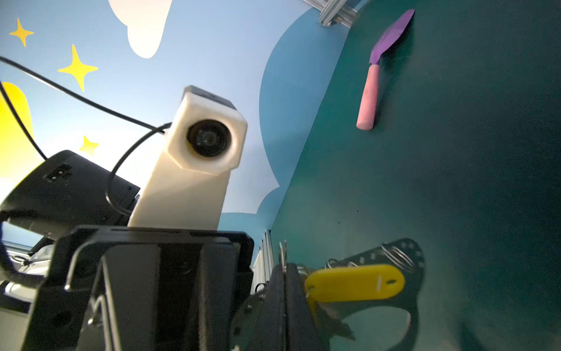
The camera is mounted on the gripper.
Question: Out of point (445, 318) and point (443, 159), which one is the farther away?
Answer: point (443, 159)

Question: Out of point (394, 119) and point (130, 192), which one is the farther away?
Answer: point (394, 119)

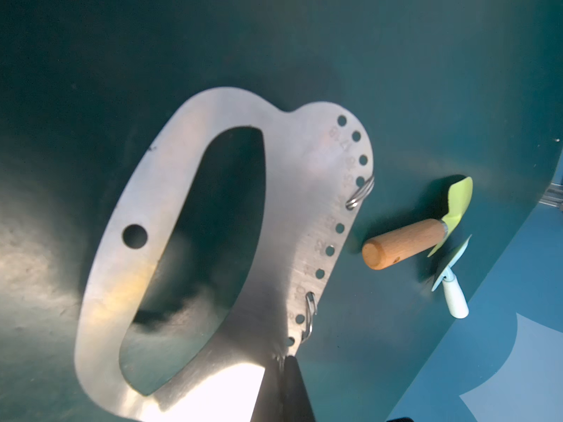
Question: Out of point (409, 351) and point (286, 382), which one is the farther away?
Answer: point (409, 351)

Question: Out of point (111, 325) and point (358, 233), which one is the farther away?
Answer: point (358, 233)

